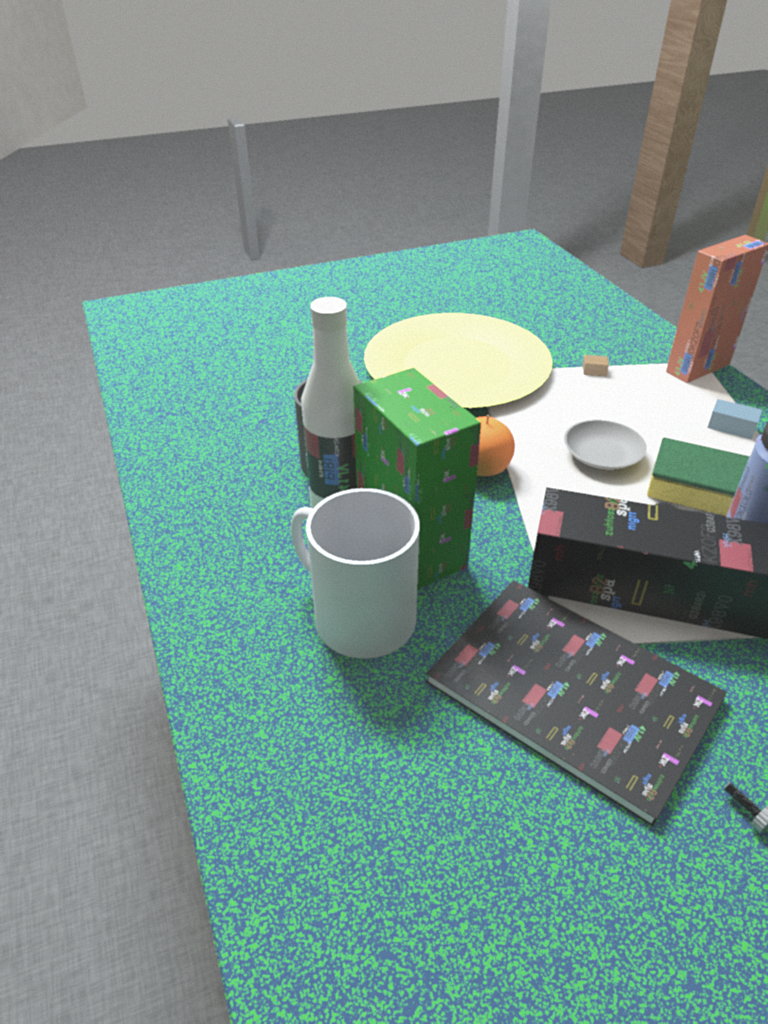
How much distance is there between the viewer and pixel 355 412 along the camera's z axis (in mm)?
684

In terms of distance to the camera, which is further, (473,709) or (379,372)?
(379,372)

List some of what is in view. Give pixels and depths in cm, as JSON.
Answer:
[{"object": "block", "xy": [595, 365], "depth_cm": 98.6}, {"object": "bottle", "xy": [329, 404], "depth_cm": 68.1}]

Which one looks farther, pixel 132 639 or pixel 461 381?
pixel 132 639

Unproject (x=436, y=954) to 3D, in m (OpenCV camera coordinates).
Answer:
(0.033, 0.277, 0.478)

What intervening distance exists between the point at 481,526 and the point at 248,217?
254.4 centimetres

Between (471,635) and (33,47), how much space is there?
196.64 inches

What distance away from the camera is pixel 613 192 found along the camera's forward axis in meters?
3.66

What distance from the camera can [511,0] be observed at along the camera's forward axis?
7.275ft

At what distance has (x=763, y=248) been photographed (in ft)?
2.98

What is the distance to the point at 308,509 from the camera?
25.59 inches

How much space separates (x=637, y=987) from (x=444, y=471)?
380 mm

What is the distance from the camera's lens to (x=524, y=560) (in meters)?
0.74

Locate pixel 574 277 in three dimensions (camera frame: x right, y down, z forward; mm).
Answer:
(307, -378, 1231)

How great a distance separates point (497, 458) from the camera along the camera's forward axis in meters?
0.80

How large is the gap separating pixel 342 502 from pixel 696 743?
0.33 meters

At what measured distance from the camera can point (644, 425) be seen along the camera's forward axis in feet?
2.99

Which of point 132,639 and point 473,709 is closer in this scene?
point 473,709
